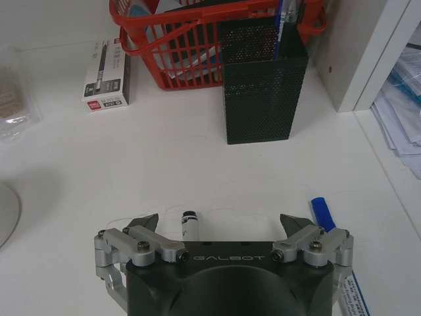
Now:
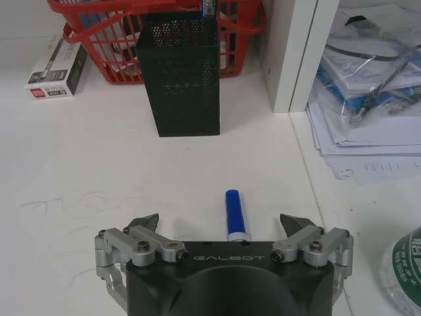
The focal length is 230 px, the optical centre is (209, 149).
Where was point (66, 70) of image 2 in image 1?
[119, 80]
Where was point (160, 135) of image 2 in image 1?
[228, 142]
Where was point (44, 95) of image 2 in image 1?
[100, 107]
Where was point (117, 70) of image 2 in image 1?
[173, 76]
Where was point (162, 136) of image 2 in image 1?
[230, 143]
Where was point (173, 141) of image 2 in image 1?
[242, 148]
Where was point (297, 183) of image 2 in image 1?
[377, 185]
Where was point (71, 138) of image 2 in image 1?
[137, 150]
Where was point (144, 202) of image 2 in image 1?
[229, 212]
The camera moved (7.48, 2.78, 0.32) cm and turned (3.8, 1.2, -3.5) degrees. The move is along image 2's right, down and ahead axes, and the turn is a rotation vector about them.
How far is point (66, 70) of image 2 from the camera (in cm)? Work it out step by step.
Same point in image 1: (119, 80)
Lens distortion: small
Without the rotation = (119, 80) rotated by (-3.8, -1.2, 3.5) degrees = (119, 90)
Parallax in x = 119 - 66 = 53 px
Pixels from centre = 119 - 209 = -90 px
Depth = (focal length * move right - pixels from centre * move ahead) / parallax = (230 * 7.48 - (-90) * 0.32) / 53 = (1720.4 - (-28.8)) / 53 = 1749.2 / 53 = 33.0 cm
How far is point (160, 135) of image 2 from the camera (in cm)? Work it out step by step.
Same point in image 1: (228, 142)
Lens distortion: small
Without the rotation = (228, 142) rotated by (-3.8, -1.2, 3.5) degrees = (223, 158)
Parallax in x = 223 - 160 = 63 px
Pixels from centre = 223 - 209 = 14 px
Depth = (focal length * move right - pixels from centre * move ahead) / parallax = (230 * 7.48 - 14 * 0.32) / 63 = (1720.4 - 4.48) / 63 = 1715.92 / 63 = 27.2 cm
